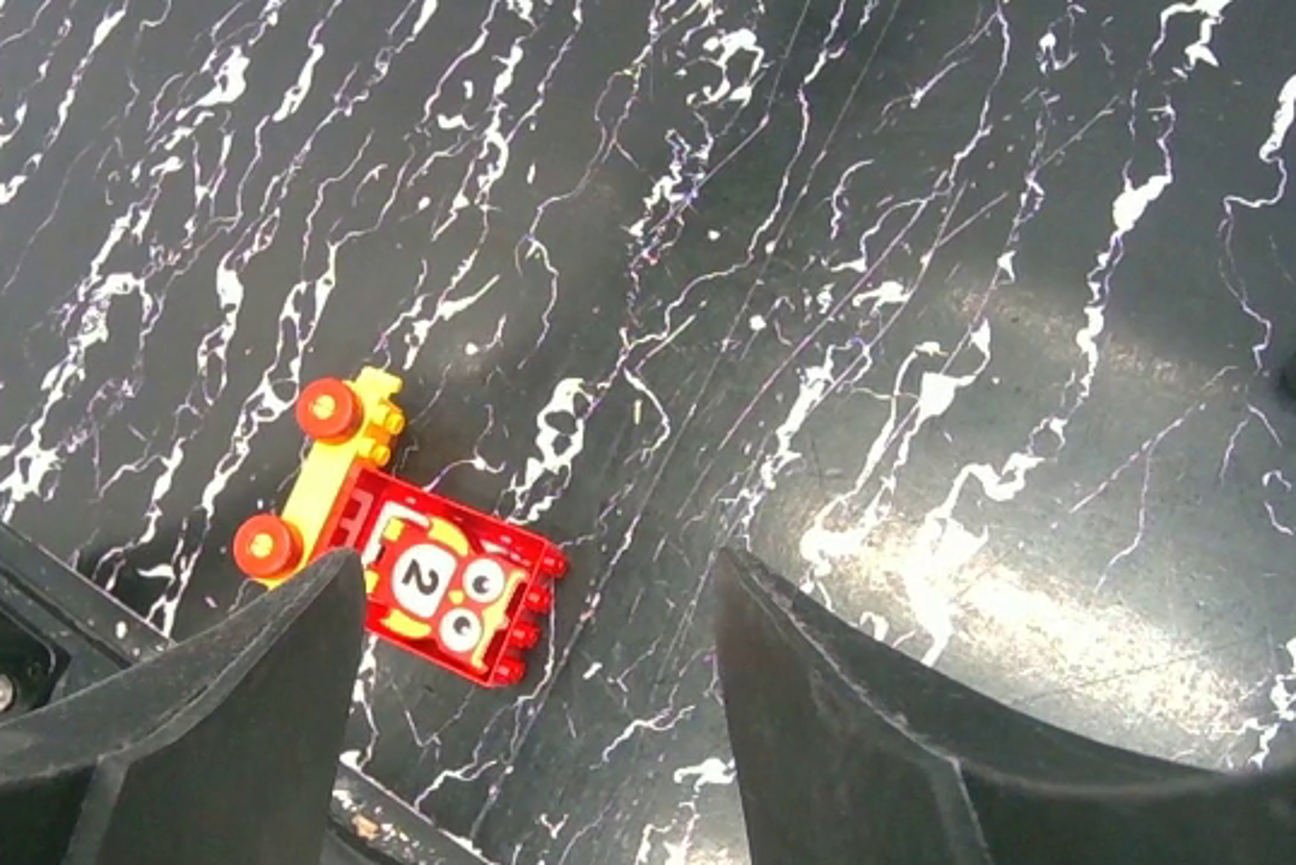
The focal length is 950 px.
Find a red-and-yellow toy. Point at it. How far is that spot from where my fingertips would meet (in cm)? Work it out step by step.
Where the fingertips would meet: pixel (536, 574), depth ≈ 14.9 cm
Red-and-yellow toy: pixel (461, 581), depth ≈ 39.8 cm
Ahead = object depth - fingertip depth = 39.8 - 14.9 = 24.9 cm
Right of the fingertips ≈ -3.4 cm
Down from the fingertips ≈ 3.6 cm
Total distance = √(ahead² + right² + down²) = √(24.9² + (-3.4)² + 3.6²) = 25.4 cm
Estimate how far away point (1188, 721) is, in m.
0.323
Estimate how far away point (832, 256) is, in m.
0.410
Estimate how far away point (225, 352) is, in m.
0.509
